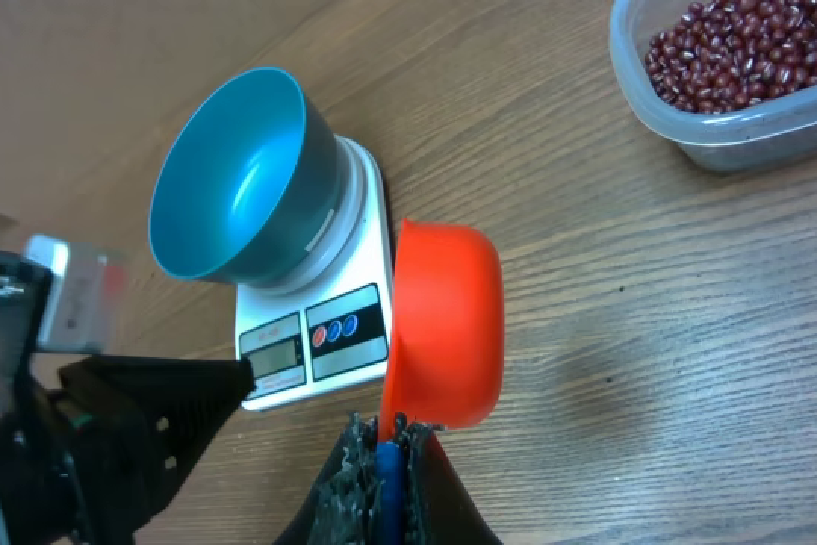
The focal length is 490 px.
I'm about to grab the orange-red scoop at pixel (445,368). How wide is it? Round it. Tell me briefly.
Approximately 3 cm.
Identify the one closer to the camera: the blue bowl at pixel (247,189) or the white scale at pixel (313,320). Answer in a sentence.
The nearer one is the white scale.
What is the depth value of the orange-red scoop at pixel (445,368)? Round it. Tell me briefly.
Roughly 12 cm from the viewpoint.
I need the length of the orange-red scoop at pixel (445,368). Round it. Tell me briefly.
close to 5 cm
